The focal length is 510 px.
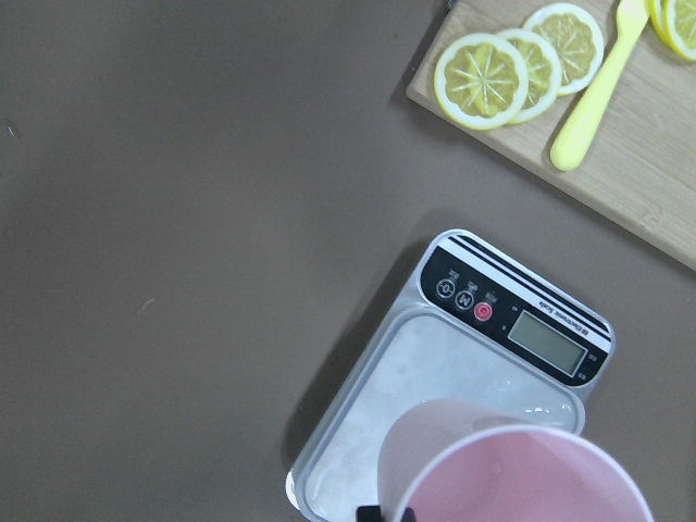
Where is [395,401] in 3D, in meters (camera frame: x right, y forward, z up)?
(0.028, 0.304, -0.083)

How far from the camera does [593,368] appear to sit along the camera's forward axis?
0.337 meters

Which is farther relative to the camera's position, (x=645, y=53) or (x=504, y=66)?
(x=645, y=53)

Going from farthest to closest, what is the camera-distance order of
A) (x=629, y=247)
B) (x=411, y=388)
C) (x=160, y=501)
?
(x=629, y=247) > (x=160, y=501) > (x=411, y=388)

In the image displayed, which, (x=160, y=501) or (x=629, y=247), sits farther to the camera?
(x=629, y=247)

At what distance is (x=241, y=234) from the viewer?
322 millimetres

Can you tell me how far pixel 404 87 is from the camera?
329 mm

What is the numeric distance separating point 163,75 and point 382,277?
186 mm

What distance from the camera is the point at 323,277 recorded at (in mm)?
330

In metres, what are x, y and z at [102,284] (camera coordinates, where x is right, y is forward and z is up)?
(-0.152, 0.312, -0.013)

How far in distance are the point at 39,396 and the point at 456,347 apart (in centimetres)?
25.8

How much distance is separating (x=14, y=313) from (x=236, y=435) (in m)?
0.155

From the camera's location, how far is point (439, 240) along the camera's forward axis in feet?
1.042

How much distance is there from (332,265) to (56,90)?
7.75 inches

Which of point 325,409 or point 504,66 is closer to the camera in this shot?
point 504,66

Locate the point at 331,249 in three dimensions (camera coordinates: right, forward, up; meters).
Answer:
(-0.011, 0.330, 0.009)

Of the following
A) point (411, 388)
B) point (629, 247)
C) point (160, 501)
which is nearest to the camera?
point (411, 388)

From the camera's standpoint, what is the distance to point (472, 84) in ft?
1.019

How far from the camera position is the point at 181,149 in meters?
0.313

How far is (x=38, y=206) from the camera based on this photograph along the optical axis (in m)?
0.304

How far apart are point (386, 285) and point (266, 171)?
0.107 metres

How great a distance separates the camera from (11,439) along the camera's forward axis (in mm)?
310

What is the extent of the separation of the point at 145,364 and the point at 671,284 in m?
0.368
